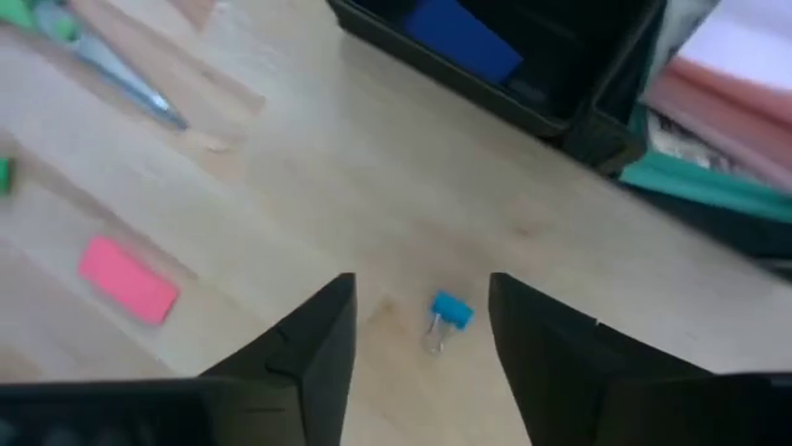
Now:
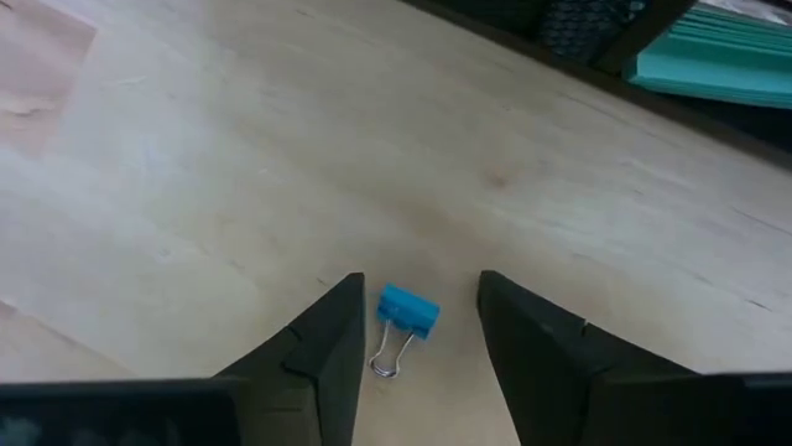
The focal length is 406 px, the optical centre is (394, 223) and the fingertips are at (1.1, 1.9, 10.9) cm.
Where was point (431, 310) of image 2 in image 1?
[467, 311]
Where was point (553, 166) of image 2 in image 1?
[563, 227]
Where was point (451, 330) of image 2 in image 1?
[479, 327]
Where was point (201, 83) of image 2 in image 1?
[330, 144]
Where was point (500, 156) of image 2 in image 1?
[527, 217]
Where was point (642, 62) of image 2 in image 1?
[628, 172]
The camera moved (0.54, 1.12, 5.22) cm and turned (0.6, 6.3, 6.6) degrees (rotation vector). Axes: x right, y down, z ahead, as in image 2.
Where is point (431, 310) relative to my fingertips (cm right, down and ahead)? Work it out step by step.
In image 1: (467, 311)
Lens distortion: small
Without the rotation = (467, 311) rotated by (-0.6, -6.3, -6.6) degrees = (432, 308)
Parallax in y = 308 − 310 = -2 px, too small to triangulate
Estimated depth ≈ 9.8 cm
Right of the camera = (x − centre x) × depth ÷ focal length = (431 − 394) × 9.8 ÷ 406 = 0.9 cm
Down from the camera = (y − centre y) × depth ÷ focal length = (310 − 223) × 9.8 ÷ 406 = 2.1 cm
Offset = (right, down, depth) − fingertips = (0.9, 2.1, 9.8) − (1.1, 1.9, 10.9) = (-0.2, 0.2, -1.1) cm
Is that point where the fingertips would close? yes
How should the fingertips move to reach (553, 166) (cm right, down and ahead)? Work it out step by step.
In image 1: (563, 227)
Lens distortion: small
Without the rotation = (563, 227) rotated by (-0.6, -6.3, -6.6) degrees = (512, 215)
Parallax in y = 215 − 166 = 49 px
Pixels from centre = 215 − 223 = -8 px
Depth = (focal length × move down − pixels from centre × move ahead) ÷ parallax = (406 × 1.12 − (-8) × 5.22) ÷ 49 = (454.72 − (-41.76)) ÷ 49 = 496.48 ÷ 49 = 10.1 cm
Right of the camera = (x − centre x) × depth ÷ focal length = (553 − 394) × 10.1 ÷ 406 = 4.0 cm
Down from the camera = (y − centre y) × depth ÷ focal length = (166 − 223) × 10.1 ÷ 406 = -1.4 cm
Offset = (right, down, depth) − fingertips = (4.0, -1.4, 10.1) − (1.1, 1.9, 10.9) = (2.9, -3.3, -0.8) cm
Is that point where the fingertips would close? no
